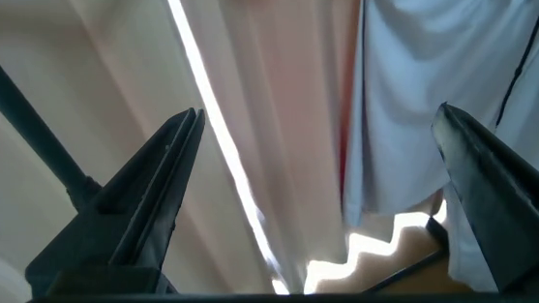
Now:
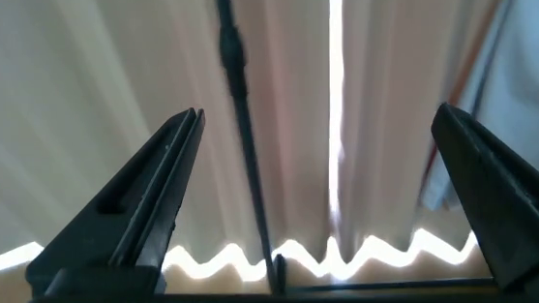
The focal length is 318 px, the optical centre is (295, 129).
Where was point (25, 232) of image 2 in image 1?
out of view
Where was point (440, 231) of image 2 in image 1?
[369, 231]
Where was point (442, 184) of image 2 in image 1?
[357, 204]
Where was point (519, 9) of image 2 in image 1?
[374, 48]
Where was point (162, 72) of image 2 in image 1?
[16, 206]
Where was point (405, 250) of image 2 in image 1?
[345, 260]
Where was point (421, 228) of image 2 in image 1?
[353, 233]
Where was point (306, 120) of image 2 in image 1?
[210, 193]
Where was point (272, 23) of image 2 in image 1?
[139, 114]
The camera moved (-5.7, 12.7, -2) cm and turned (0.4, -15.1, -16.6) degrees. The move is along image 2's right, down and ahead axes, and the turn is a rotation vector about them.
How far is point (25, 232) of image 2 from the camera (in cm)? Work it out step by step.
In image 1: out of view, so can't triangulate
Depth by eye ≈ 98.2 cm
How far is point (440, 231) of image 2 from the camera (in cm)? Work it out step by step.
In image 1: (369, 231)
Lens distortion: small
With the camera's turn undone = (369, 231) rotated by (-0.4, 15.1, 16.6) degrees = (427, 274)
Disparity in y = 274 − 231 = 43 px
Pixels from centre = 274 − 129 = 145 px
Depth = (focal length × move down − pixels from centre × move ahead) / disparity = (318 × 12.7 − 145 × (-2)) / 43 = (4038.6 − (-290)) / 43 = 4328.6 / 43 = 100.7 cm
